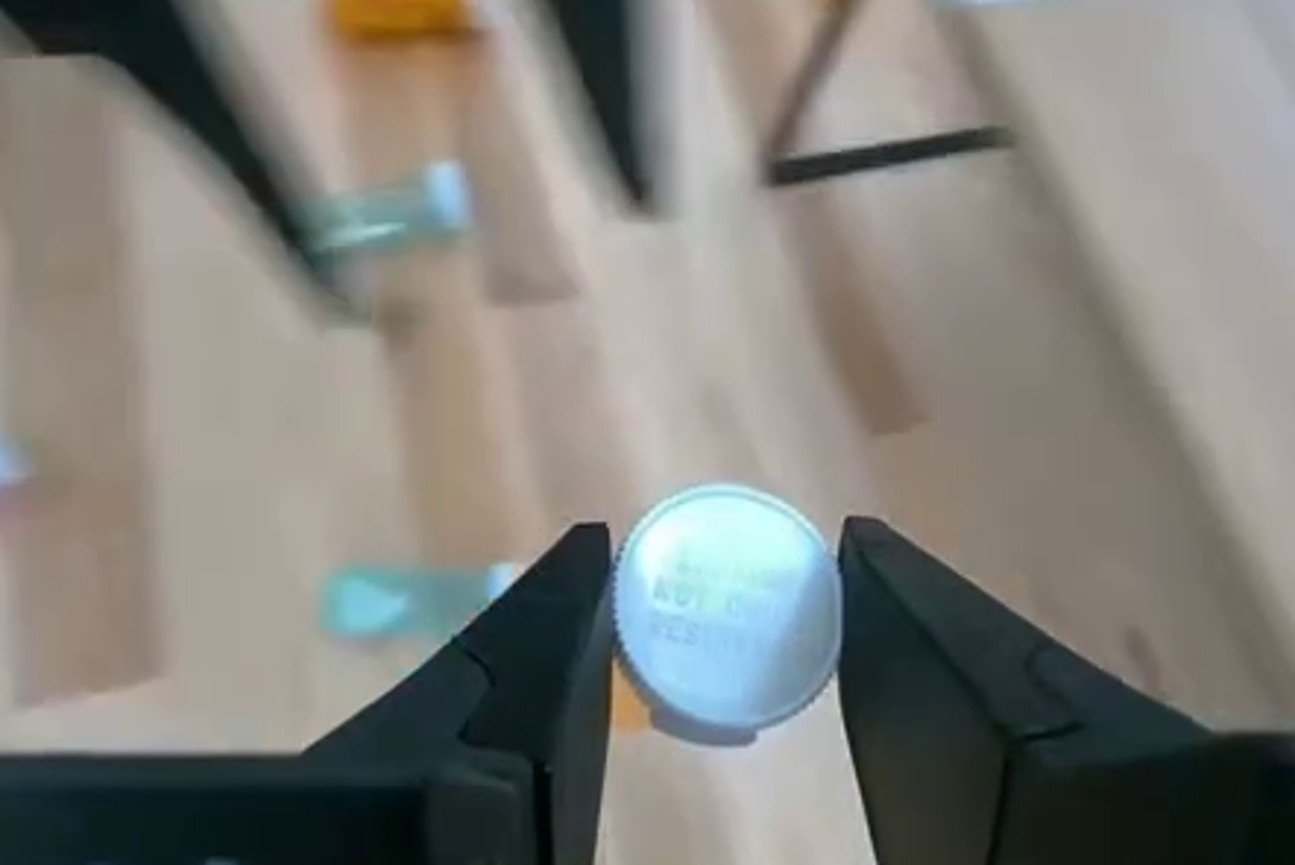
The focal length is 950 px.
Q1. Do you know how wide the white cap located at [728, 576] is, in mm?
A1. 22 mm.

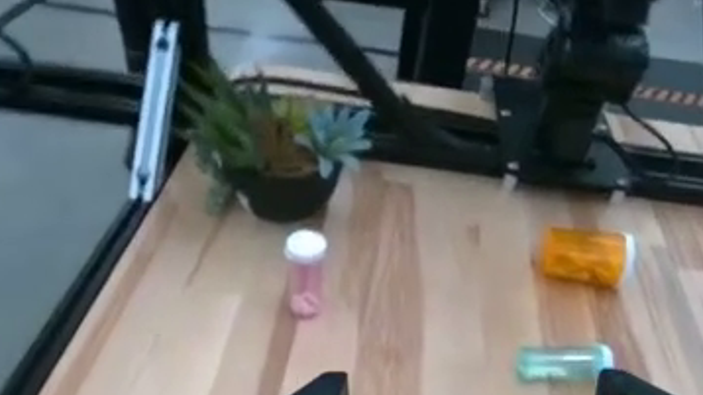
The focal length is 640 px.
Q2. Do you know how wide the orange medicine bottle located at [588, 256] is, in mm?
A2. 39 mm.

